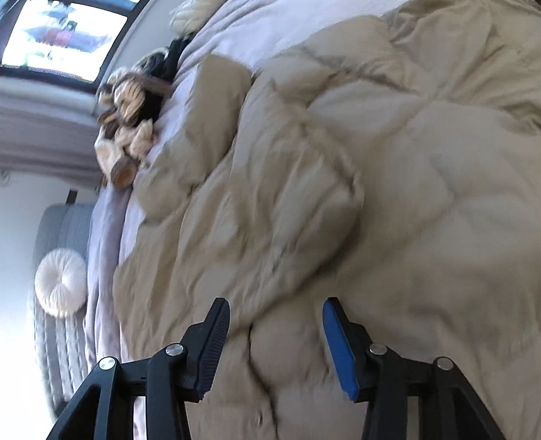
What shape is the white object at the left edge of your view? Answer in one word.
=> Round
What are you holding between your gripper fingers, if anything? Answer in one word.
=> Nothing
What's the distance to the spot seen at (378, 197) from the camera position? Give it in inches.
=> Maybe 4.8 in.
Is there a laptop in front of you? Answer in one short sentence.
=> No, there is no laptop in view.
